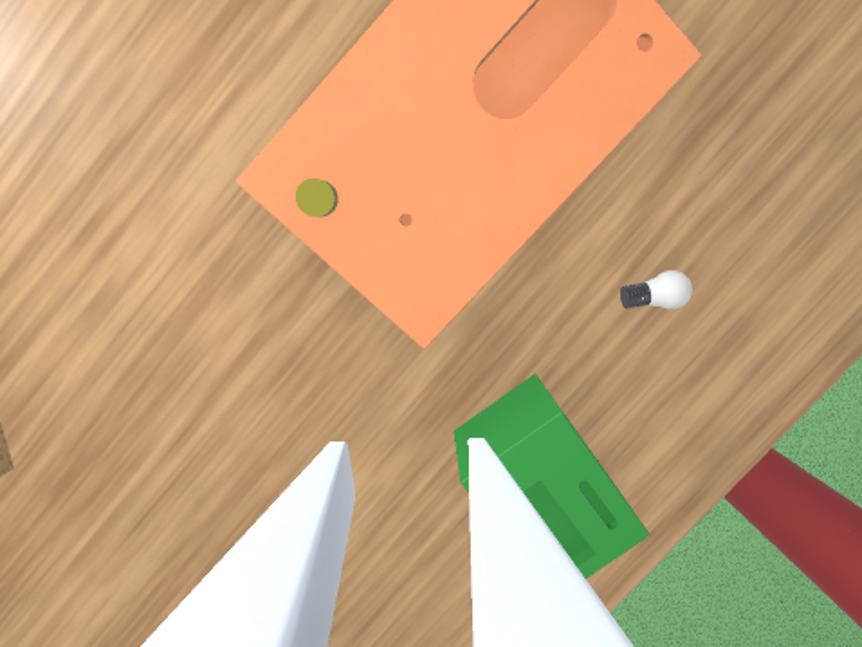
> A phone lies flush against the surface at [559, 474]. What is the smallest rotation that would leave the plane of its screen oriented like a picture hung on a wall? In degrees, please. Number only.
90
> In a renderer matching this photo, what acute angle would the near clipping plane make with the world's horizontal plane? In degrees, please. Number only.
11
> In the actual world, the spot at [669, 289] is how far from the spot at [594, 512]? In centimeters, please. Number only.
11
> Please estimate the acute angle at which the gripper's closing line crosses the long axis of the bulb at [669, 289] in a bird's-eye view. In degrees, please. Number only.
8
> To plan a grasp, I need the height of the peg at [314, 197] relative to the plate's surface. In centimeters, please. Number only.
1
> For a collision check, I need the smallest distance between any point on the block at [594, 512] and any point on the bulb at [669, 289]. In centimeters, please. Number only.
6
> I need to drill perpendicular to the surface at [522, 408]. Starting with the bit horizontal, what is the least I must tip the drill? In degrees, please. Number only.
0
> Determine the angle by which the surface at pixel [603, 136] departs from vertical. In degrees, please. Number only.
90
